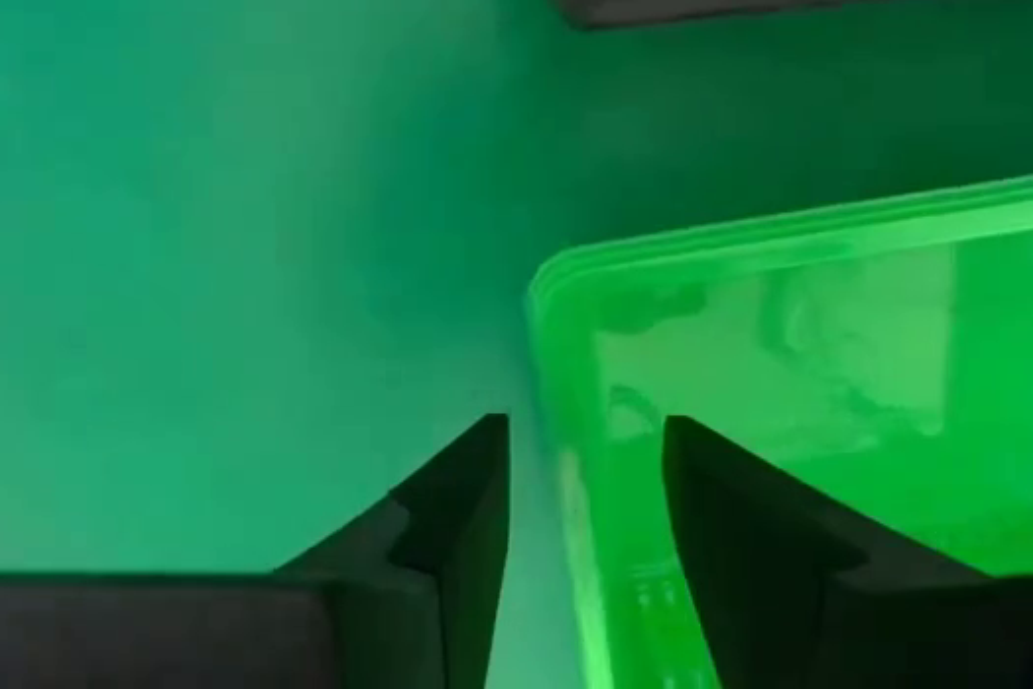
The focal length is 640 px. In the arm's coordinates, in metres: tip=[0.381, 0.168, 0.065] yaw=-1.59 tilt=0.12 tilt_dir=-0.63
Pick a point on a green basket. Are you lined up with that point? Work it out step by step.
Green basket: at (906, 337)
Going straight down, the gripper lands at: (591, 450)
Gap right in the picture ≈ 0.086 m
Gap up in the picture ≈ 0.007 m
Picture right, in the arm's axes = (cos(yaw), sin(yaw)) = (cos(-1.59), sin(-1.59)) = (-0.019, -1.000)
Picture up, in the arm's axes = (-sin(yaw), cos(yaw)) = (1.000, -0.019)
Move = gap right × picture right + gap up × picture up = 0.086 × (-0.019, -1.000) + 0.007 × (1.000, -0.019) = (0.005, -0.086) m
Goal = tip + move = (0.381, 0.168) + (0.005, -0.086) = (0.386, 0.082) m
Distance to move = √(0.005² + (-0.086)²) = 0.086 m
Lined up (within 0.02 m)? 0.086 ≥ 0.02, so no
